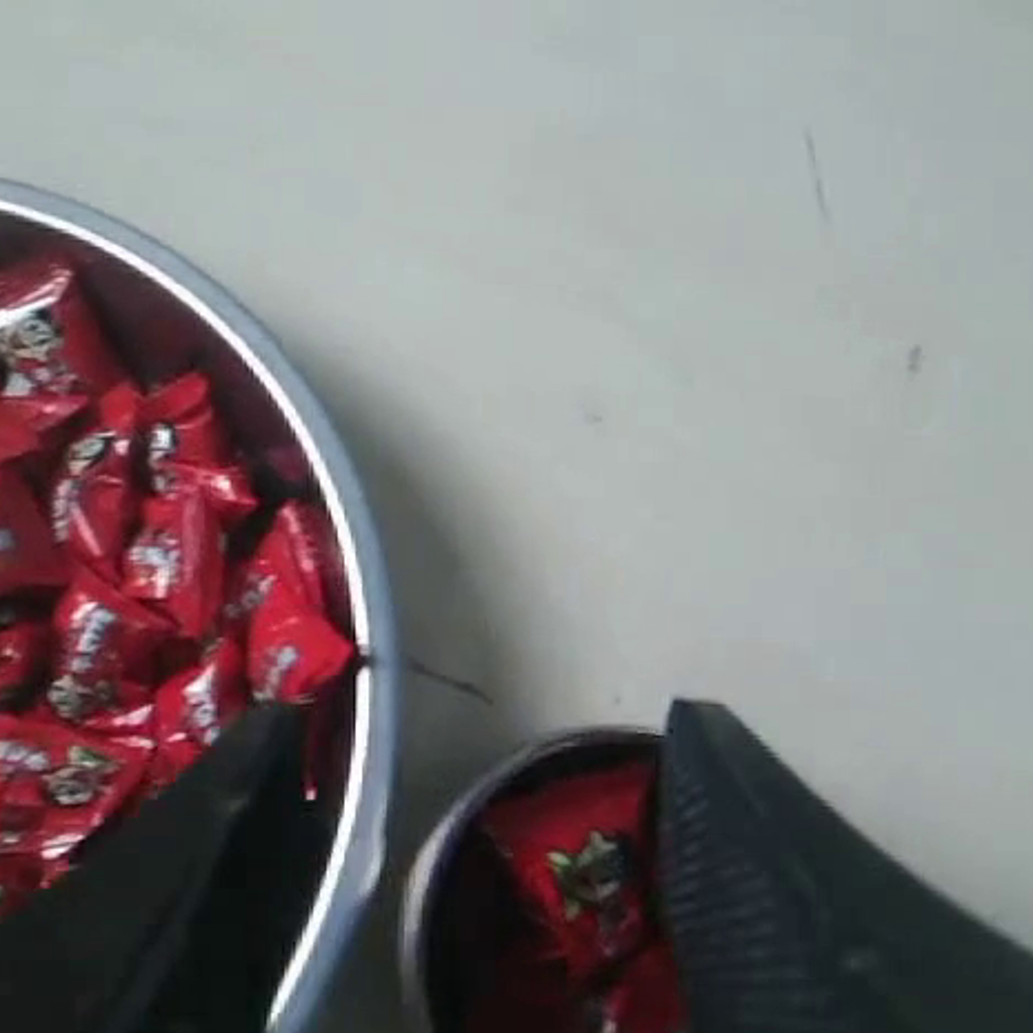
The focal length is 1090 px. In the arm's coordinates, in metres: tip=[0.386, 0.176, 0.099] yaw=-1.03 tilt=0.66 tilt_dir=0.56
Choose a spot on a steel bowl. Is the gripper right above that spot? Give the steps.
Steel bowl: at (167, 312)
Going straight down, the gripper lands at: (485, 790)
Error right in the picture ≈ -0.070 m
Error up in the picture ≈ 0.101 m
Picture right, in the arm's axes = (cos(yaw), sin(yaw)) = (cos(-1.03), sin(-1.03)) = (0.515, -0.857)
Picture up, in the arm's axes = (-sin(yaw), cos(yaw)) = (0.857, 0.515)
Move = error right * picture right + error up * picture up = -0.070 * (0.515, -0.857) + 0.101 * (0.857, 0.515) = (0.051, 0.112) m
New position = tip + move = (0.386, 0.176) + (0.051, 0.112) = (0.437, 0.288) m
Distance to move = sqrt(0.051^2 + 0.112^2) = 0.123 m
Lined up (within 0.02 m)? 0.123 >= 0.02, so no
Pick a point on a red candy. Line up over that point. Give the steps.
Red candy: at (29, 316)
Going straight down, the gripper lands at: (485, 790)
Error right in the picture ≈ -0.102 m
Error up in the picture ≈ 0.102 m
Picture right, in the arm's axes = (cos(yaw), sin(yaw)) = (cos(-1.03), sin(-1.03)) = (0.515, -0.857)
Picture up, in the arm's axes = (-sin(yaw), cos(yaw)) = (0.857, 0.515)
Move = error right * picture right + error up * picture up = -0.102 * (0.515, -0.857) + 0.102 * (0.857, 0.515) = (0.035, 0.140) m
New position = tip + move = (0.386, 0.176) + (0.035, 0.140) = (0.421, 0.316) m
Distance to move = sqrt(0.035^2 + 0.140^2) = 0.144 m
Lined up before the move (within 0.02 m)? 0.144 >= 0.02, so no
